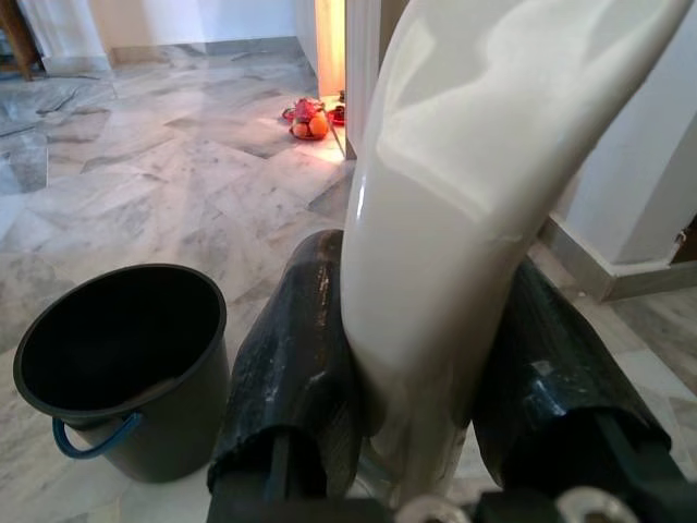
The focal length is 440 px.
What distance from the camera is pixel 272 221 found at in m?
1.286

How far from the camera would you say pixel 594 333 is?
0.062 metres

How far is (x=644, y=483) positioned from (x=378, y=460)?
0.125 feet

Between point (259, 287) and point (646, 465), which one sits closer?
point (646, 465)

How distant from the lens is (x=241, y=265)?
113.8cm

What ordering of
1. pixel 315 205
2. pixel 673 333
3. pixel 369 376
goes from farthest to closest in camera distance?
pixel 315 205 → pixel 673 333 → pixel 369 376

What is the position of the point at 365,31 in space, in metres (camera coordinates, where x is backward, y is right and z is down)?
(-1.151, 0.034, -0.591)

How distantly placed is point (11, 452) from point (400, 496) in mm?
999

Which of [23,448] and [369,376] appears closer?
[369,376]

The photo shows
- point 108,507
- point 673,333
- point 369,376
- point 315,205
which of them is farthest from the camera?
point 315,205

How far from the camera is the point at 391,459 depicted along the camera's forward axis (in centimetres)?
7.2

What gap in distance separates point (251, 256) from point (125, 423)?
0.657 meters

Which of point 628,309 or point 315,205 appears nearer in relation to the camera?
point 628,309

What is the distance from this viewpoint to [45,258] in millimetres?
1155

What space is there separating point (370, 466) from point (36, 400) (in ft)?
2.084

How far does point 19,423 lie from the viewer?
32.69 inches

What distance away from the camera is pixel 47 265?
1.136 meters

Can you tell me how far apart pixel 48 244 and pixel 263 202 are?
600mm

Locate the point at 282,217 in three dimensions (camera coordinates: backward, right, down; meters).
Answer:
(-1.306, -0.207, -0.115)

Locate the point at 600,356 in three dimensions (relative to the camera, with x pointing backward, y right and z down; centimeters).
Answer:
(-6.3, 3.5, 1.4)

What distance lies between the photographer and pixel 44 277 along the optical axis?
3.607 feet

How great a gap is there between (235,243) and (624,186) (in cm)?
94.9

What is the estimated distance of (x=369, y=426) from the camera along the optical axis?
2.61 inches
